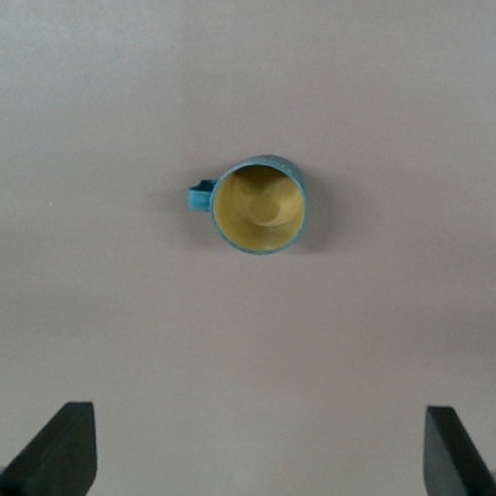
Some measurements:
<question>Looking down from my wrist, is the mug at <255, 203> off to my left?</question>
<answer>yes</answer>
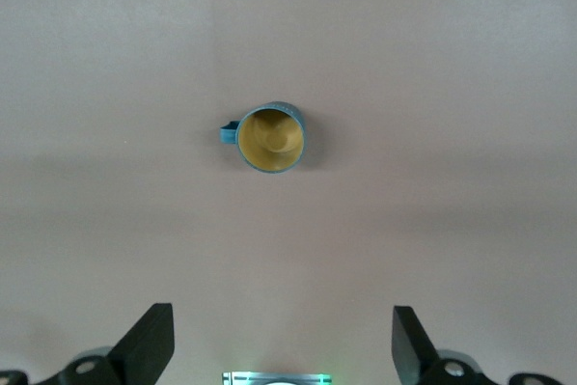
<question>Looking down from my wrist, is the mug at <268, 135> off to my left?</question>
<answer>yes</answer>
